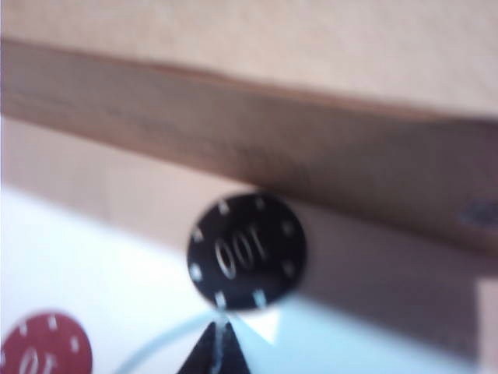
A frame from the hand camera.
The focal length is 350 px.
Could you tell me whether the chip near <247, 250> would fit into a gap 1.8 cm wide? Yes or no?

no

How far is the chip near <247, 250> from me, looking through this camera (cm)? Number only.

10.9

